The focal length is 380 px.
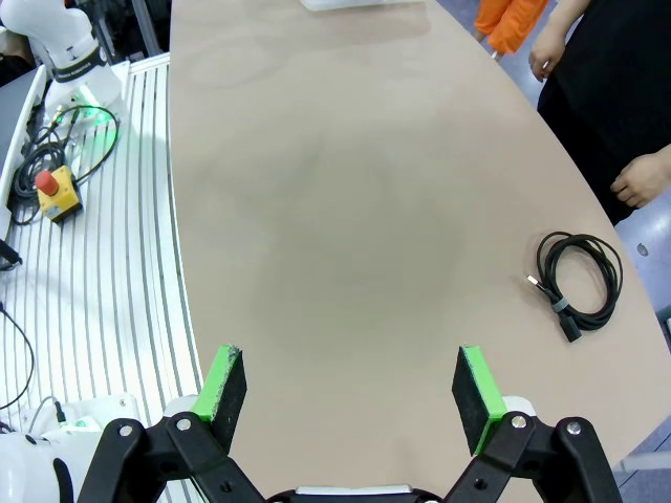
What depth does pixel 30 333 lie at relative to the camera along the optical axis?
507 mm

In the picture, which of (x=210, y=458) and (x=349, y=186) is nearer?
(x=210, y=458)

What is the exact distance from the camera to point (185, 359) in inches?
20.05

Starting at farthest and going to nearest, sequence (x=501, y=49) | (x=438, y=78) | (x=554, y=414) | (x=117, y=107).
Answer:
(x=501, y=49) → (x=117, y=107) → (x=438, y=78) → (x=554, y=414)

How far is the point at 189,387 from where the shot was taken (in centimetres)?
49.3

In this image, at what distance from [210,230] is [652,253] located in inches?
83.74

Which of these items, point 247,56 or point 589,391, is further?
point 247,56

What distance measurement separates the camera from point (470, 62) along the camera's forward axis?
0.61 meters

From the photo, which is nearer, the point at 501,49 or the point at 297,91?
the point at 297,91

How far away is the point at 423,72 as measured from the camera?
581mm

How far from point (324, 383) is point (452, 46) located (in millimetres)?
643

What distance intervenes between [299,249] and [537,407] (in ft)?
1.08

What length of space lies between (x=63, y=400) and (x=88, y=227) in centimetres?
31.8

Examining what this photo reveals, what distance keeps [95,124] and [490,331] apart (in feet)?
2.88

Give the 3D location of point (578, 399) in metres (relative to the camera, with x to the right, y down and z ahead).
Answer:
(0.287, 0.166, 0.362)

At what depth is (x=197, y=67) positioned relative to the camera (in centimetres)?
57.3

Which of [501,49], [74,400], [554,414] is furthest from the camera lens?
[501,49]

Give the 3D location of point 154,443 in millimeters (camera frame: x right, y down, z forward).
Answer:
(-49, 50, 85)

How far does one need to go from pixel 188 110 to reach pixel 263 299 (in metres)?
0.34

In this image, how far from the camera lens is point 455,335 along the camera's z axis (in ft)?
1.29

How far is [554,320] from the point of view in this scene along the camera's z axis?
1.326 feet

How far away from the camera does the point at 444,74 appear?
1.913 feet

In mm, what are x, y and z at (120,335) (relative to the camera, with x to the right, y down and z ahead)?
(-340, 119, 519)
